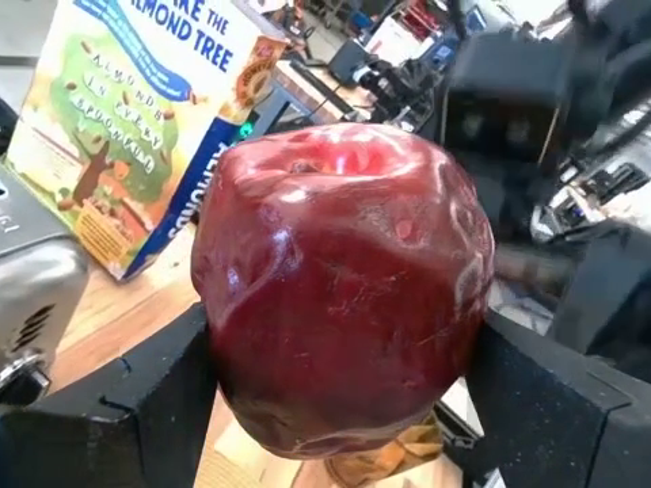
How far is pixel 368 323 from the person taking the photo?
3.15 inches

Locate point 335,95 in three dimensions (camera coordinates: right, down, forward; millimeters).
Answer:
(39, -601, 1784)

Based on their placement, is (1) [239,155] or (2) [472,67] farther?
(2) [472,67]

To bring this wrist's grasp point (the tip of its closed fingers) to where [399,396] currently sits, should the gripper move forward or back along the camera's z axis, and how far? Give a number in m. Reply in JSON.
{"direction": "back", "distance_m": 0.024}

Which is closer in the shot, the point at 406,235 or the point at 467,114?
the point at 406,235

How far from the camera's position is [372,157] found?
3.57 inches

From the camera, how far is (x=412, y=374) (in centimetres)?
8.5

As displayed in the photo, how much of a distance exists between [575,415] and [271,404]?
5.3 centimetres

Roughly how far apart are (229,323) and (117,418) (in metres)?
0.031

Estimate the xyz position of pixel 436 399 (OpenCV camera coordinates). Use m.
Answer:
(0.023, 0.032, 0.092)

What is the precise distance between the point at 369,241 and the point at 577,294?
0.117m

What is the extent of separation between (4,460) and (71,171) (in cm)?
50.4

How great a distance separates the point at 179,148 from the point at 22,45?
2.410m

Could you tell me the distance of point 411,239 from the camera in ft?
0.264

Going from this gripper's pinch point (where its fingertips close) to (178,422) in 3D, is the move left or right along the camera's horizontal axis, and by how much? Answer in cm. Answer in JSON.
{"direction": "left", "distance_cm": 3.1}

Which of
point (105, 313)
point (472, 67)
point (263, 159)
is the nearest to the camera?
point (263, 159)

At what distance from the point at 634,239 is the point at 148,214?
0.405 meters

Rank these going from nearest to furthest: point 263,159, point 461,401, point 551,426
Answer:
1. point 551,426
2. point 263,159
3. point 461,401

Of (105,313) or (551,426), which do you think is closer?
(551,426)

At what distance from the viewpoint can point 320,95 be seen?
1678mm

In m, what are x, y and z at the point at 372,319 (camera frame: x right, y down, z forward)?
(0.008, 0.014, 0.080)

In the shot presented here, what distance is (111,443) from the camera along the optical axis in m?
0.053

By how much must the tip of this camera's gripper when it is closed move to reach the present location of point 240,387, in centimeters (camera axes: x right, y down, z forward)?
(-2.3, 0.9, -2.1)

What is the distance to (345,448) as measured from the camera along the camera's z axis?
3.85 inches

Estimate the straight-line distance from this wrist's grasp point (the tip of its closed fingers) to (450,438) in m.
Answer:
0.616

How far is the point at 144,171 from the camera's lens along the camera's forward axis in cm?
42.5

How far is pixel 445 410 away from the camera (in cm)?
68.1
